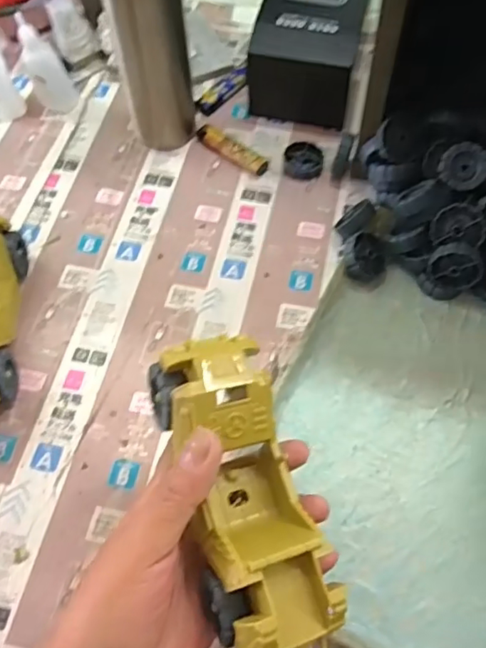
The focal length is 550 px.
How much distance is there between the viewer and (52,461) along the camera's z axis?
40.4 cm

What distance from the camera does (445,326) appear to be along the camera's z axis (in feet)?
1.439

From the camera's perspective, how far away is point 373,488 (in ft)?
1.233

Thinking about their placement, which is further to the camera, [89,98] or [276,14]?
[89,98]

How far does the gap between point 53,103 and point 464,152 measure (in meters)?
0.407

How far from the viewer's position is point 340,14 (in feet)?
1.705

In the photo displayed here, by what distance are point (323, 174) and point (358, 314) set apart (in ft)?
0.527

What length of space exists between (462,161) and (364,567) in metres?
0.320

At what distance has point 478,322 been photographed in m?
0.441

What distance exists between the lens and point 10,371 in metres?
0.419

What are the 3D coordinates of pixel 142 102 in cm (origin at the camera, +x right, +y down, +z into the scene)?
(-9.1, -20.2, 51.6)

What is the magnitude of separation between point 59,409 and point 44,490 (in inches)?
2.40

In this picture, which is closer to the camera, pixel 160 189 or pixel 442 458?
pixel 442 458

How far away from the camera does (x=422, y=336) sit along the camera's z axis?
1.422ft

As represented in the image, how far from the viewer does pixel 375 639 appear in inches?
12.90

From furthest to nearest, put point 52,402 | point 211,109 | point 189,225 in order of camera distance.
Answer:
point 211,109 → point 189,225 → point 52,402

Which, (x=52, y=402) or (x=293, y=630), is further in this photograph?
(x=52, y=402)

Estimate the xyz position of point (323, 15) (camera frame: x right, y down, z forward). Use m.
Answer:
(0.075, -0.286, 0.520)

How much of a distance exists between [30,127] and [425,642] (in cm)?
57.0

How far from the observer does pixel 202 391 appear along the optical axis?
27.5 centimetres

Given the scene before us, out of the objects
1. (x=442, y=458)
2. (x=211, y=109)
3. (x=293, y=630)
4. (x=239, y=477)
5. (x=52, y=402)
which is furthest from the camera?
(x=211, y=109)

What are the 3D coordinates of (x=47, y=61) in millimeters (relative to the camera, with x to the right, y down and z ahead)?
(-189, -253, 550)

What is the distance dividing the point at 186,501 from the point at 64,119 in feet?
1.501
